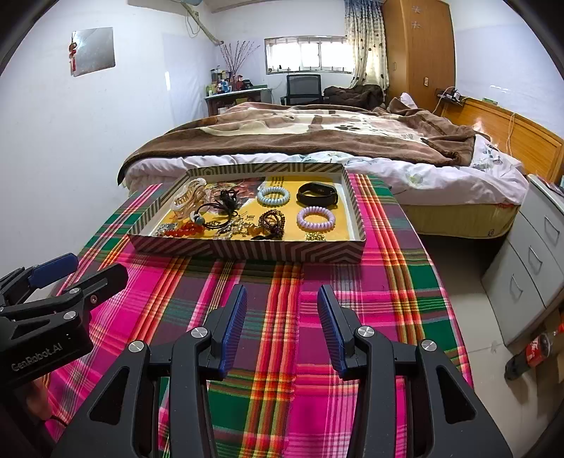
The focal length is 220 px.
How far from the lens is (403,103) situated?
144.7cm

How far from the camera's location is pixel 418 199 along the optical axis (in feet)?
1.953

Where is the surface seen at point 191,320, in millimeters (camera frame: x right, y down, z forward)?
(-91, 86, 196)

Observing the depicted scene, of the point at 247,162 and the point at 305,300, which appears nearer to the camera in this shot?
the point at 305,300

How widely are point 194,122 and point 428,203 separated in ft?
3.838

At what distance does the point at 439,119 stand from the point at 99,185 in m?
2.389

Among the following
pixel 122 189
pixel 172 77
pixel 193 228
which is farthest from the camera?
pixel 172 77

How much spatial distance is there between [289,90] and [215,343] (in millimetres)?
2884

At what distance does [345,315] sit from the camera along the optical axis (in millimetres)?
89

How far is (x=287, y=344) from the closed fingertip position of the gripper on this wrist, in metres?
0.074

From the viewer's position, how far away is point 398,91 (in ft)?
5.341

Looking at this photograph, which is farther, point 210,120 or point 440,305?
point 210,120

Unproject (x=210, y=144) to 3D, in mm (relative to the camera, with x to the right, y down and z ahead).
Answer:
(-285, -376, 804)

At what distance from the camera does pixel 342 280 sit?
0.740 ft

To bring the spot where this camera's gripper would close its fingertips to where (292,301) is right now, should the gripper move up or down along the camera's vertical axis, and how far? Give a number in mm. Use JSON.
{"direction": "down", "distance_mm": 28}

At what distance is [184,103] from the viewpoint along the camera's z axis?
71.57 inches

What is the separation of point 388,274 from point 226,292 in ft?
0.597

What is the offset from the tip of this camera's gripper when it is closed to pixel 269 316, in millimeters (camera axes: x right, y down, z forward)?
(-11, 40, 69)

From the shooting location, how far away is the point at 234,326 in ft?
0.287

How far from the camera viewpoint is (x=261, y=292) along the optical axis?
0.222 m

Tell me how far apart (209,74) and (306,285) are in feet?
9.883

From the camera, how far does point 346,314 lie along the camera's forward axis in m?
0.090

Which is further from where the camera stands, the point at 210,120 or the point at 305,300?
the point at 210,120

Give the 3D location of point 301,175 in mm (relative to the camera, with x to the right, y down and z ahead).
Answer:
(42, -120, 414)

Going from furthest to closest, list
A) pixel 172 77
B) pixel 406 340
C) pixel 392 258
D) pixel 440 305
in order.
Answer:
pixel 172 77
pixel 392 258
pixel 440 305
pixel 406 340

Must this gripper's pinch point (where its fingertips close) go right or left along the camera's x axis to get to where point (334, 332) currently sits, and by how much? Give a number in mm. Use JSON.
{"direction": "right", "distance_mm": 21}

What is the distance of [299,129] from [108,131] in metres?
1.324
